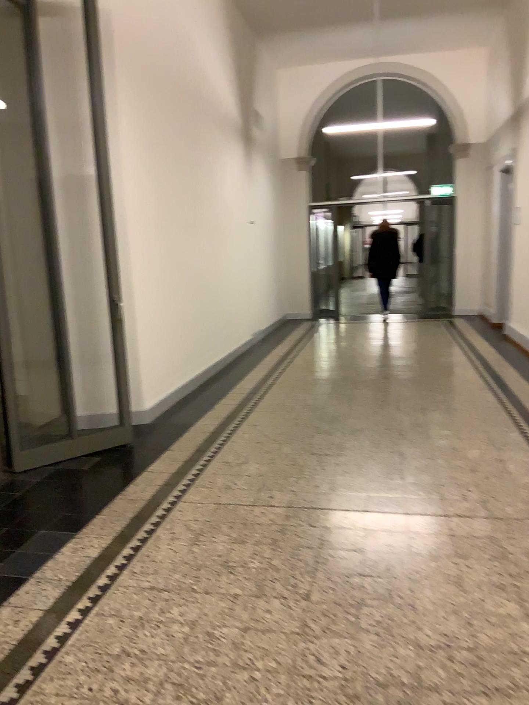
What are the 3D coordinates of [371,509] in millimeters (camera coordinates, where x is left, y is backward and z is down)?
(-568, -3066, 862)

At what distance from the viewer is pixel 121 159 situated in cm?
438

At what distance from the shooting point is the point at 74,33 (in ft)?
13.8

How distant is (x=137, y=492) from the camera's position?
3301mm

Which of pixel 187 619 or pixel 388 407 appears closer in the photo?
pixel 187 619

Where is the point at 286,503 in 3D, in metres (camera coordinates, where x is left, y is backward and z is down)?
(-0.12, -3.14, 0.85)

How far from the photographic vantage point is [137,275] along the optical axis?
4.45m

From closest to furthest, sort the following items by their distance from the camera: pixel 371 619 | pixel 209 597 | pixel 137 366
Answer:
pixel 371 619, pixel 209 597, pixel 137 366

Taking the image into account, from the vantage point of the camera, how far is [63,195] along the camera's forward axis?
14.5 feet

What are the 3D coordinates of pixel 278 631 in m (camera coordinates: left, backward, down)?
(-0.05, -2.11, 1.03)

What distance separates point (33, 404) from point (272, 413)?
1.89 metres

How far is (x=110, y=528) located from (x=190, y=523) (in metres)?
0.39

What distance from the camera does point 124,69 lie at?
438cm

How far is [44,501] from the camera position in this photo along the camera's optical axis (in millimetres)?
3236

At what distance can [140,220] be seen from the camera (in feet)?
14.7

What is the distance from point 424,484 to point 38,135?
3.61 metres

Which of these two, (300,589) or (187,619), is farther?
(300,589)

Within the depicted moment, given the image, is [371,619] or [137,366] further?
[137,366]

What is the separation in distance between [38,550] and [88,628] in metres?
0.70

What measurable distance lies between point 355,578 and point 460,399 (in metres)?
2.71

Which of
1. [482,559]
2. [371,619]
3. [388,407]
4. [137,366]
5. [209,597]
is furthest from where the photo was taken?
[388,407]

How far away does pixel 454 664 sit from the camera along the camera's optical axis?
1.92 metres

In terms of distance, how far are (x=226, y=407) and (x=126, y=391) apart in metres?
0.88
